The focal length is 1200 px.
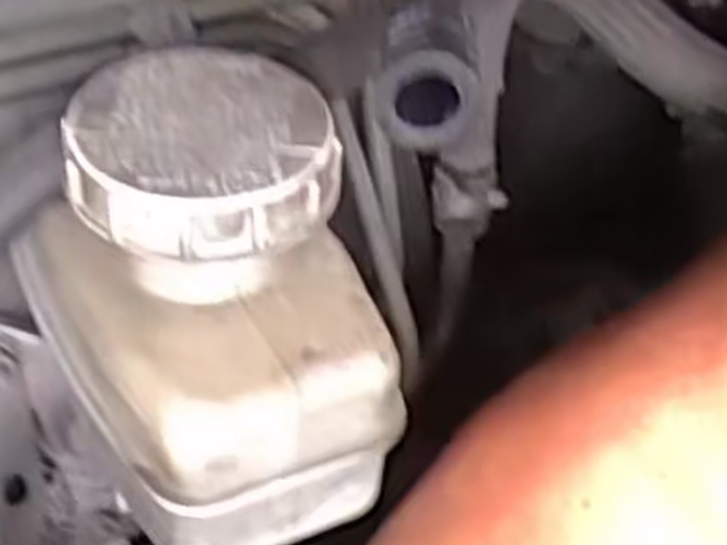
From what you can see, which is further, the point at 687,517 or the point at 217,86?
the point at 217,86

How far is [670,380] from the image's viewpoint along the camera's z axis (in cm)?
22.8

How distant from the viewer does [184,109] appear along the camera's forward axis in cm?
24.5

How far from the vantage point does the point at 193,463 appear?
0.763ft

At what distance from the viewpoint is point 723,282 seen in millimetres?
230

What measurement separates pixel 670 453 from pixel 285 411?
0.07 meters

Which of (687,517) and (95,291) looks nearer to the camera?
(687,517)

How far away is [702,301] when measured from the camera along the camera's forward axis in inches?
9.11

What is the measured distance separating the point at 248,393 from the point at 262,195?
4.0 cm

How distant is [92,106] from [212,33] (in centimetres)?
9.3

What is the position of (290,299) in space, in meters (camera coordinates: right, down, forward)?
(-0.016, 0.006, 0.256)

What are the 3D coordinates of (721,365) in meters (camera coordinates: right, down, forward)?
(0.064, 0.017, 0.221)

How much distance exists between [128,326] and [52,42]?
0.341 feet

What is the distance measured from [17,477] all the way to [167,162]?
16.5cm

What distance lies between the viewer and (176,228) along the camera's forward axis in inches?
8.98

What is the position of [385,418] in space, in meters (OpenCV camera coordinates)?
(0.005, 0.031, 0.254)

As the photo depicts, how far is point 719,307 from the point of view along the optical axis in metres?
0.23

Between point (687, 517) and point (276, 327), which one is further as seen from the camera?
point (276, 327)

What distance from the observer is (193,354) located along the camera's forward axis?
0.24 meters

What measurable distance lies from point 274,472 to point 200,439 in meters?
0.02

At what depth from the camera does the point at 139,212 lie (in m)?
0.23
